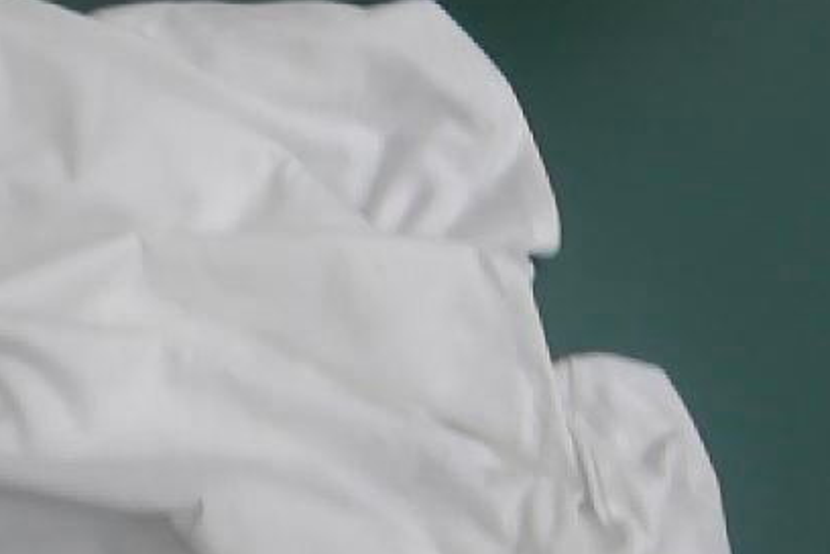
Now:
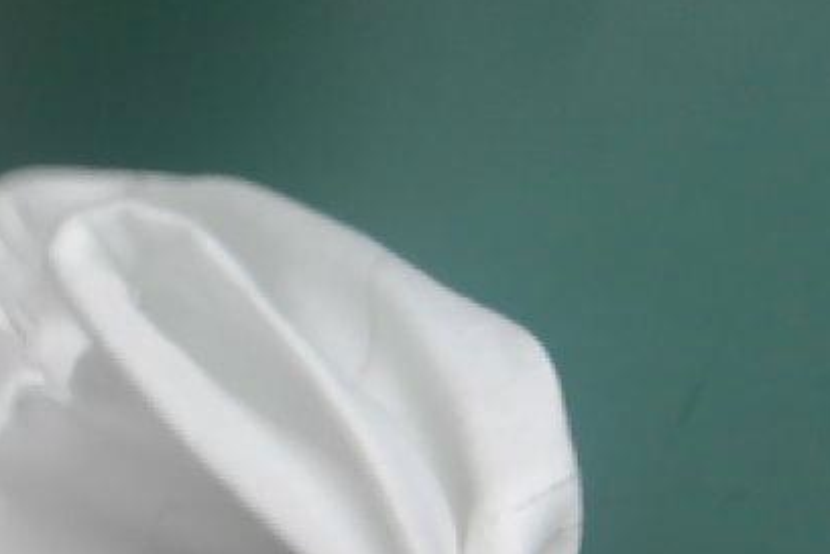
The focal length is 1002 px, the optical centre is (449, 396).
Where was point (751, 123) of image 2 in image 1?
out of view
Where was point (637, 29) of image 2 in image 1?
out of view
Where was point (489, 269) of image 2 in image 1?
out of view
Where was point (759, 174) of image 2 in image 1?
out of view
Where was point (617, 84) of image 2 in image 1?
out of view
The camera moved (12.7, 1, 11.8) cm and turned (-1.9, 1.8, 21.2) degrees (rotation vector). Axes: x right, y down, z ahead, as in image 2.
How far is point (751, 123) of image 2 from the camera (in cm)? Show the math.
Match in image 1: out of view, so can't triangulate
Estimated depth ≈ 24.1 cm
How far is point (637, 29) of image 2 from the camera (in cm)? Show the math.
Match in image 1: out of view, so can't triangulate
Estimated depth ≈ 24.0 cm
